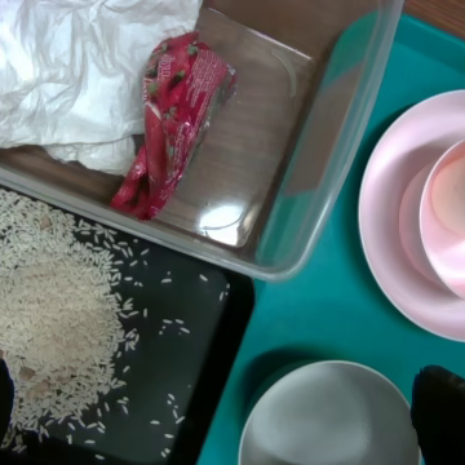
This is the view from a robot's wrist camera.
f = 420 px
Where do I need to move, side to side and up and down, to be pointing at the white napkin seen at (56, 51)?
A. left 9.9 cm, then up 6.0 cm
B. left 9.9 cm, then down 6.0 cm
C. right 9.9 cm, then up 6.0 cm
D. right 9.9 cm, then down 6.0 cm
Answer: A
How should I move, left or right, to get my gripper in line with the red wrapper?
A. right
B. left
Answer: B
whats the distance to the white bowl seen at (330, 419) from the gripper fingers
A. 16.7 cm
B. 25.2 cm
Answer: B
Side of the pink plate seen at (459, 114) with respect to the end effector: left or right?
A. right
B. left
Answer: A
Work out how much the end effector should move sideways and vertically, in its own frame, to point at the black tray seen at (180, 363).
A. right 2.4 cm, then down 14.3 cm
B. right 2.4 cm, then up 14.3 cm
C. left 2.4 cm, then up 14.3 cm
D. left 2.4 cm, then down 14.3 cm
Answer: D
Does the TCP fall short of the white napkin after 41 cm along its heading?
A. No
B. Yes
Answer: A
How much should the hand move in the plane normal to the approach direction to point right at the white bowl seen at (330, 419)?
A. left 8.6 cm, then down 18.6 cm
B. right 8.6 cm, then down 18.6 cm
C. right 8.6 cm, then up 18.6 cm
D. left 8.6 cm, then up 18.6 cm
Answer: B
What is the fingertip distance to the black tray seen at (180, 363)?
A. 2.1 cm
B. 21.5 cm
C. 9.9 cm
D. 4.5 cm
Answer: B
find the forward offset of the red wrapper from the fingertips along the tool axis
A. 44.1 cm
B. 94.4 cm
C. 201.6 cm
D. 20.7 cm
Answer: D
